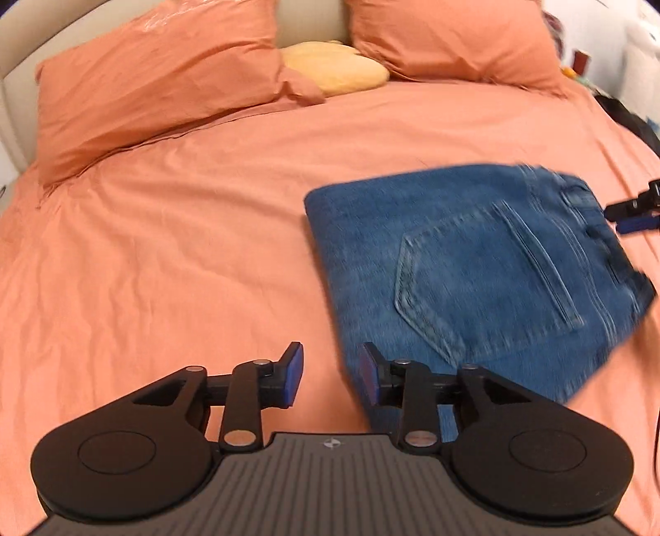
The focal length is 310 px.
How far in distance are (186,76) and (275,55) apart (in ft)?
0.596

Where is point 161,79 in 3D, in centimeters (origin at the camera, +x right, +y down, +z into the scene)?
(-34.0, -40.7, 44.0)

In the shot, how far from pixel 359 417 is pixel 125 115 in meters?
0.669

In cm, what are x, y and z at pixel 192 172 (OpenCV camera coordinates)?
(-20.6, -16.7, 40.0)

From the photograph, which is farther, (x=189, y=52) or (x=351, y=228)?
(x=189, y=52)

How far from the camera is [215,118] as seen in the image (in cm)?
49.6

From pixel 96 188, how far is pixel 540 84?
3.286 feet

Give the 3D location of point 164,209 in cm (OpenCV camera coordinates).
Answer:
(-22.7, -10.4, 36.4)

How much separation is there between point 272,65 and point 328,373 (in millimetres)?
578

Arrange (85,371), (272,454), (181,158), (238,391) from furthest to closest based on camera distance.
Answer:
(181,158), (85,371), (238,391), (272,454)

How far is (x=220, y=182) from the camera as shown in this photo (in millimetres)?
377

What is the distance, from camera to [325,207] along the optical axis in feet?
0.973

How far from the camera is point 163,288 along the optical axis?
295 millimetres

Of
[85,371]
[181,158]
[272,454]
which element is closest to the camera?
[272,454]

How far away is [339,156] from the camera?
1.239ft

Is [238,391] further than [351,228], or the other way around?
[351,228]

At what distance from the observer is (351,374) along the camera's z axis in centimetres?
22.6

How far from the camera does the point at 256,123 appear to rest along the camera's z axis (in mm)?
455

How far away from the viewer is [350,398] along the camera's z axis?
0.223 m

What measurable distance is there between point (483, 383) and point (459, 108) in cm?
51.4

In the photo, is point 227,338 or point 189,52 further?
point 189,52

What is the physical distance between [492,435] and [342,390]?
0.176 meters

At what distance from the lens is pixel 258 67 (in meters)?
0.487
